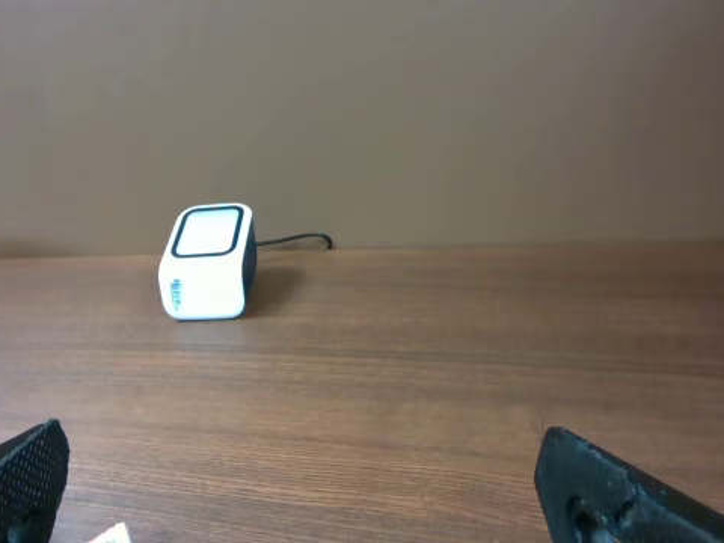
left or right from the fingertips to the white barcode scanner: left
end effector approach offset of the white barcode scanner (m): 0.382
